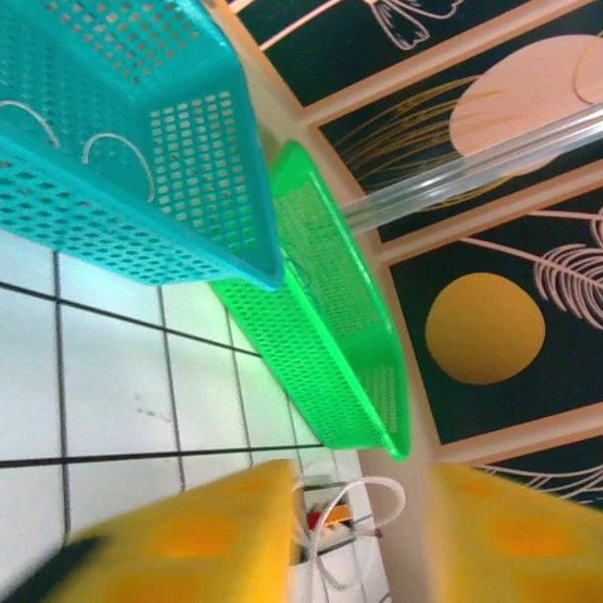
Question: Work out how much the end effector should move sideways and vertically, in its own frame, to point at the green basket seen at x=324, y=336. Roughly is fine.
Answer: The alignment correction needed for the green basket seen at x=324, y=336 in the gripper's frame is 3 cm to the left and 17 cm down.

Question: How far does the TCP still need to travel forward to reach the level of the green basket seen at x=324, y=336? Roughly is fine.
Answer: The axial distance from the jaws to the green basket seen at x=324, y=336 is 34 cm.

